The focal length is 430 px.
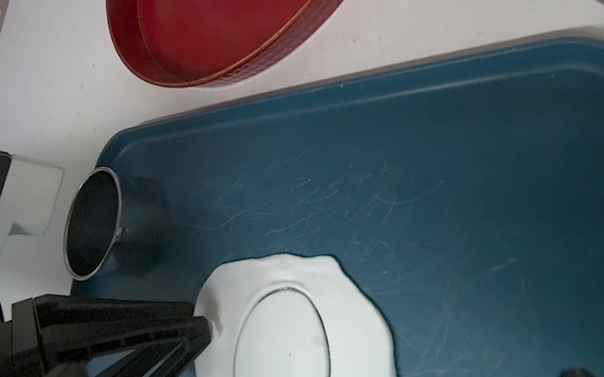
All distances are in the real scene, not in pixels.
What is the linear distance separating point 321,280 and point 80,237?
0.189 meters

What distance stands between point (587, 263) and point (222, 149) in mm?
218

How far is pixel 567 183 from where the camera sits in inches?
6.56

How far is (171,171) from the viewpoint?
32.7 centimetres

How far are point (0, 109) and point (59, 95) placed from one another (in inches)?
6.00

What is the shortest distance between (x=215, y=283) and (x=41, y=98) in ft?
1.175

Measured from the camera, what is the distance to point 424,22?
22.2 centimetres

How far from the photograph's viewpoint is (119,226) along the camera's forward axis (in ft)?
0.944

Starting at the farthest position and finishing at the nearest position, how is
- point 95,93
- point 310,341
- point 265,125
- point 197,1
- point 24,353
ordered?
point 95,93 > point 197,1 > point 265,125 > point 310,341 > point 24,353

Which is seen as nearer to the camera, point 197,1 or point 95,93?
point 197,1

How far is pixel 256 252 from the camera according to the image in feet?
0.860

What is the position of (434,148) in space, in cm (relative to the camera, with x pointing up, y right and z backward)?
(1.9, 6.5, -20.3)

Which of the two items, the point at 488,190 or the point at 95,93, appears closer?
the point at 488,190

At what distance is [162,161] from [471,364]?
0.249 metres

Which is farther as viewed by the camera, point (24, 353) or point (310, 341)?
point (310, 341)

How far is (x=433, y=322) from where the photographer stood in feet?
0.628

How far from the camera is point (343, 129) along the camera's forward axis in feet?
0.780

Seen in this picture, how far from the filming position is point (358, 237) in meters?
0.221

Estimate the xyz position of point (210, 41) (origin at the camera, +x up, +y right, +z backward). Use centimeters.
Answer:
(10.5, -6.8, -32.8)

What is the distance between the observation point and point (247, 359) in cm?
24.9

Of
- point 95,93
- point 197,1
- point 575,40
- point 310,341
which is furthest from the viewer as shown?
point 95,93

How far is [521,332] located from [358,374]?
0.076 metres

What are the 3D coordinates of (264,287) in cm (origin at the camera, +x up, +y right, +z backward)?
(-5.0, -1.9, -25.0)
